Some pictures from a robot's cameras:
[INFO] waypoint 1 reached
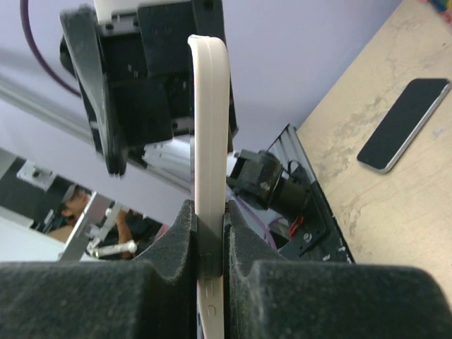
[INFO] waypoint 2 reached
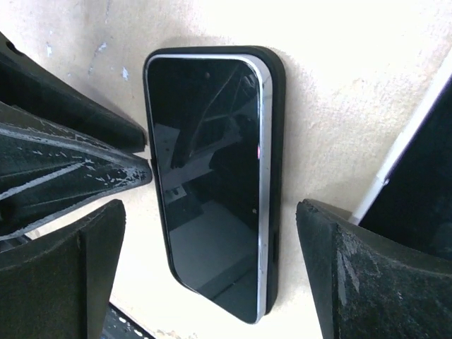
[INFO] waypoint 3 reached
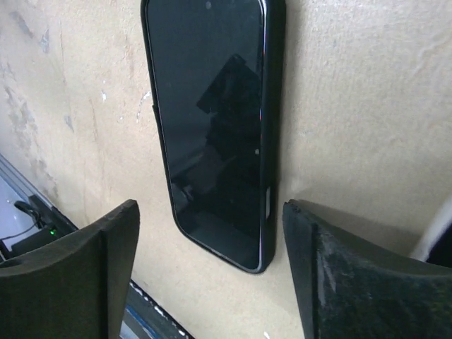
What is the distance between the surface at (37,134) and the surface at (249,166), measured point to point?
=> 324 mm.
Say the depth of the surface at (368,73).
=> 108 mm.
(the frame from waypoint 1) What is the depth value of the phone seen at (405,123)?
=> 433 mm.
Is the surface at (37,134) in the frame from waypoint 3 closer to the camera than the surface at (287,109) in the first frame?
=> Yes.
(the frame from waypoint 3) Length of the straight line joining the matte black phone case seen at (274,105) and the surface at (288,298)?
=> 120 mm.
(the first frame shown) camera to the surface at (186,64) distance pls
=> 230 mm.
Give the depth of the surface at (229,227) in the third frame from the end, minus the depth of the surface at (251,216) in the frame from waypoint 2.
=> -43 mm.
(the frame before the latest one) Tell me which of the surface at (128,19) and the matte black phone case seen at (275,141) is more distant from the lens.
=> The surface at (128,19).
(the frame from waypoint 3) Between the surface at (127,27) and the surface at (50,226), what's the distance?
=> 370 mm.
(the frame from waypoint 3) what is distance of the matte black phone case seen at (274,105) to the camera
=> 129 mm.
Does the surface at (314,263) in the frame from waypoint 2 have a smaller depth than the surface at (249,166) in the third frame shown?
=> Yes.
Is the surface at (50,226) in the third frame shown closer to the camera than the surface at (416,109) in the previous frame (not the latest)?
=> No.
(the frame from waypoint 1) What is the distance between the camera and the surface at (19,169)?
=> 1107 mm.
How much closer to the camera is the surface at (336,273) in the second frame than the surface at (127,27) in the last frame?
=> 75 mm.
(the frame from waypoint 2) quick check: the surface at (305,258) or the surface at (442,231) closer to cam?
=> The surface at (442,231).
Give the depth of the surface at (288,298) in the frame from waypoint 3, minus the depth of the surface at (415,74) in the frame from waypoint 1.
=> -294 mm.
